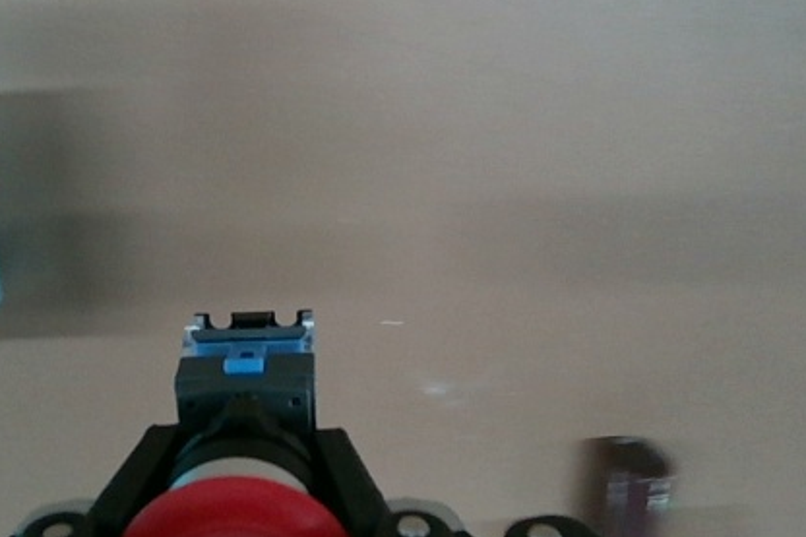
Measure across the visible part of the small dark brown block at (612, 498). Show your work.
Real span ≈ 4.0 cm
Endpoints: (575, 490), (666, 510)
Span in the image = √((666 − 575)² + (510 − 490)²) = 93 px
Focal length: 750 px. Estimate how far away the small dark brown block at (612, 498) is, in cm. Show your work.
Distance from the camera = focal length × real span / span in the image = 750 × 4.0 / 93 = 32.3 cm
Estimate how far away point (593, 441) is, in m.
0.343
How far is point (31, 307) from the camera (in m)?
0.334
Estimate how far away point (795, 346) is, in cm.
32.7
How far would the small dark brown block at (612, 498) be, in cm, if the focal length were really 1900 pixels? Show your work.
Distance from the camera = focal length × real span / span in the image = 1900 × 4.0 / 93 = 81.7 cm
